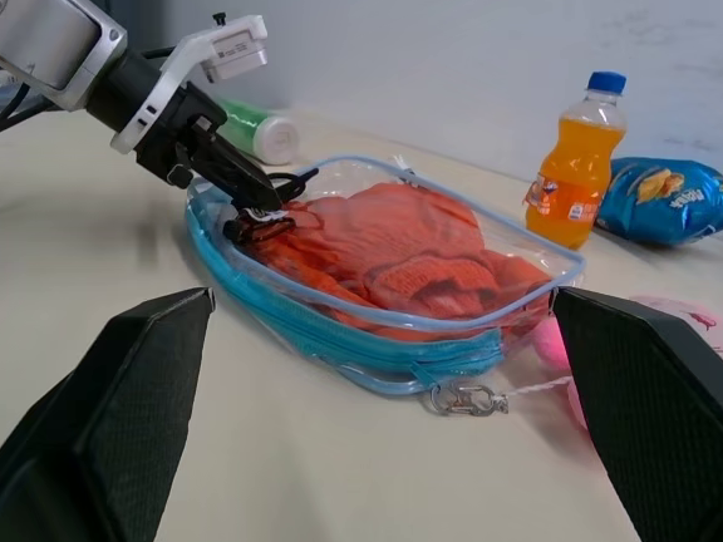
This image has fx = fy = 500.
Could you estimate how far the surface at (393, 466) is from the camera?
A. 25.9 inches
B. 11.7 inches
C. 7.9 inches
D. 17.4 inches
C.
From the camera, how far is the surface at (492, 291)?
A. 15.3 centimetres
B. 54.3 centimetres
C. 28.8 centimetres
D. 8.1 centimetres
C.
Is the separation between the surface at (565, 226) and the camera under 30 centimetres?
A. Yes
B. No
B.
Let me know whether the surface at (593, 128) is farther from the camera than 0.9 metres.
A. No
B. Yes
A.
